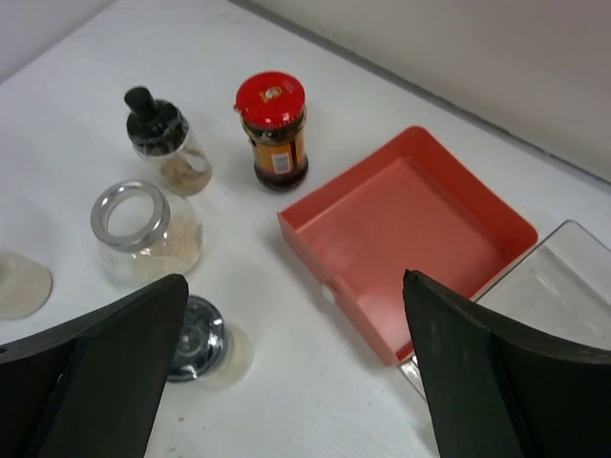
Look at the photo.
Input: What distance is the red-capped jar located at <273, 129> from the camera at?
Output: ~347 mm
Input: lateral delta fingertips to the red-capped jar located at <273, 129>
Output: Left: 25 mm
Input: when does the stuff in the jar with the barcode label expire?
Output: Can't tell from the photo.
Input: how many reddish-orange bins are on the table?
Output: Just one.
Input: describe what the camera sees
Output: Two dark gripper fingers are over a white surface holding several jars and bottles, an empty reddish-orange bin and a clear container beside it.
